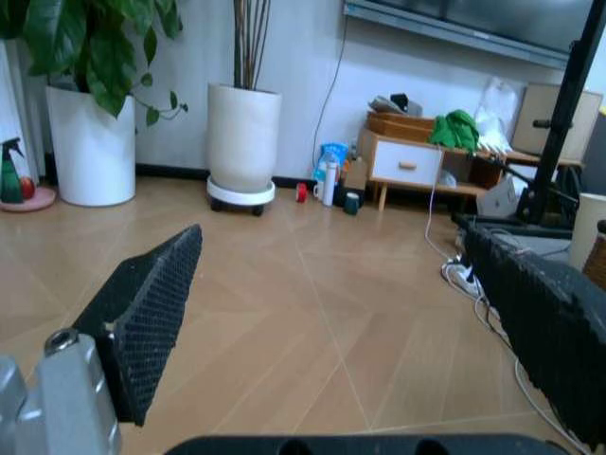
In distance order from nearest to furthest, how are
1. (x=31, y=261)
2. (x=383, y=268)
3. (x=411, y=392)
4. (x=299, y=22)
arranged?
(x=411, y=392) < (x=31, y=261) < (x=383, y=268) < (x=299, y=22)

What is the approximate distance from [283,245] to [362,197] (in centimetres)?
81.2

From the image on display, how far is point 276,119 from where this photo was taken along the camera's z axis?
170.4cm

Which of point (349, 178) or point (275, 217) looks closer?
point (275, 217)

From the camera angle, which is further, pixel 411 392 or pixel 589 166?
pixel 589 166

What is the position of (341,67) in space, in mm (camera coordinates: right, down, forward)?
(283, -854, 2159)

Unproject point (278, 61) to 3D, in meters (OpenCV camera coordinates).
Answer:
(-0.151, -0.848, 2.060)

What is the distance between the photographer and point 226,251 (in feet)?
4.561

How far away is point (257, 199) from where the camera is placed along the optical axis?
171.9 centimetres

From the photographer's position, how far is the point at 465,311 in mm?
1277

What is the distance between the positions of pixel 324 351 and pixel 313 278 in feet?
1.219

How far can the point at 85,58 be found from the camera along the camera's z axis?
1357 millimetres

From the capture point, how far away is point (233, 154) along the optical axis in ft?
5.364

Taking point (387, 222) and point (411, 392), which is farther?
point (387, 222)

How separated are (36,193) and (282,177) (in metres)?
1.427

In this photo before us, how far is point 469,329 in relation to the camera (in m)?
1.182

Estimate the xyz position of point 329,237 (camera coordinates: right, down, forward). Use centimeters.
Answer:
(15.8, 3.4, 169.0)

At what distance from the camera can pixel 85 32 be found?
1250mm

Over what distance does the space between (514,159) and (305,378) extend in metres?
2.175

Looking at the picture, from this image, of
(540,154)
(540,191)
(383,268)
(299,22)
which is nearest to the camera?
(383,268)

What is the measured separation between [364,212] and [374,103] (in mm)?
563

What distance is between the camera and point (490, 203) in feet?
6.705

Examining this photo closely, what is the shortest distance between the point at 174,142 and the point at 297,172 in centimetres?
87.5
